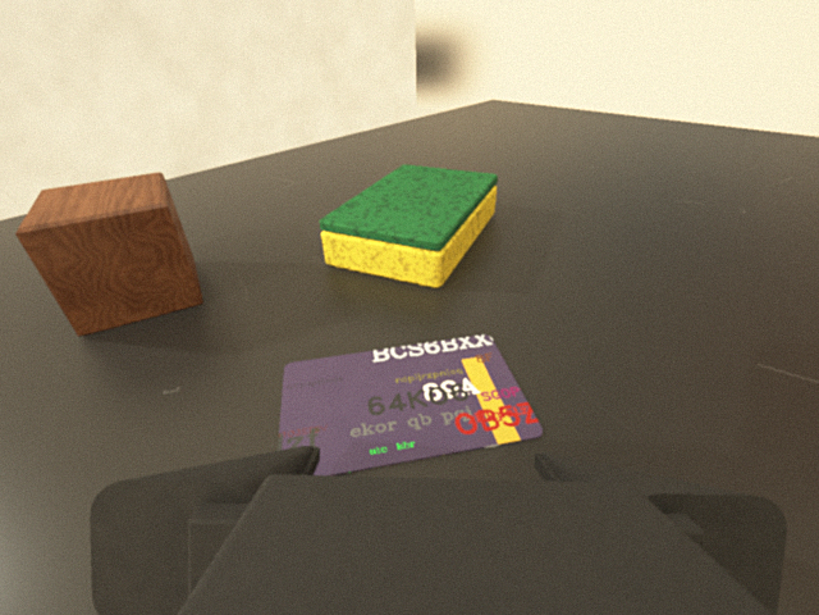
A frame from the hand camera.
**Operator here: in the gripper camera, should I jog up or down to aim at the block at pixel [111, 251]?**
Up, in the image.

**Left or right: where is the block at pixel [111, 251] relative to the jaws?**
I'd say left.

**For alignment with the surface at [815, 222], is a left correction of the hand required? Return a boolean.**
False

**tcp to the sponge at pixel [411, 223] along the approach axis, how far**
About 97 mm.

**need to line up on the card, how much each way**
I'd say 7 mm left and 7 mm up.

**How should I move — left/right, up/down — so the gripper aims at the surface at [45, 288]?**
Just 196 mm left and 45 mm up.

